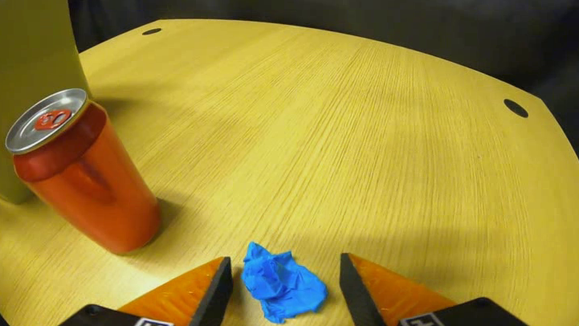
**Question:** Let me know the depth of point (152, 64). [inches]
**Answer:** 15.9

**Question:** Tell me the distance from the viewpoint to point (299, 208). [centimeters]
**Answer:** 19.3

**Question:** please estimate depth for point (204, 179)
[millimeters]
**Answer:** 210

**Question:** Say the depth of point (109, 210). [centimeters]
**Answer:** 11.7

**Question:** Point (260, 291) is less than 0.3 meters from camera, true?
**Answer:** Yep.

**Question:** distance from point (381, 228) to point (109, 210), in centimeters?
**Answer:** 17.8

